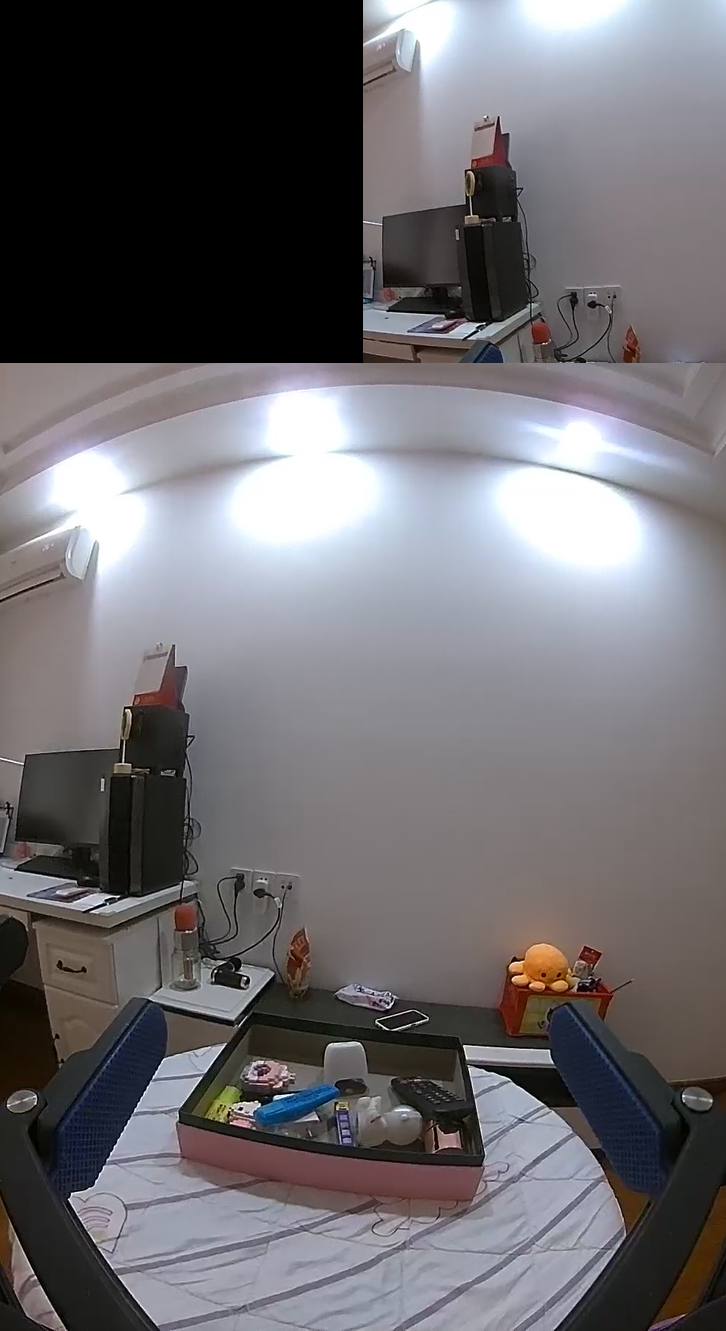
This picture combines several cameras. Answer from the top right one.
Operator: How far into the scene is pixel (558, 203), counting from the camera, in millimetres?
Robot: Somewhere near 1556 mm.
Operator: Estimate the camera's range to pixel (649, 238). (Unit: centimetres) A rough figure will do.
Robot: Depth: 141 cm.
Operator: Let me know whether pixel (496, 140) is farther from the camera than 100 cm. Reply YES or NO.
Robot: YES
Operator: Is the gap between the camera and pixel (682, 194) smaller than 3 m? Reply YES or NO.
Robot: YES
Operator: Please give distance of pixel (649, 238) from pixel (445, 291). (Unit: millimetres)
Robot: Somewhere around 979 mm.
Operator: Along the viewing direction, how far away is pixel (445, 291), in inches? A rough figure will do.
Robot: Its depth is about 63 in.
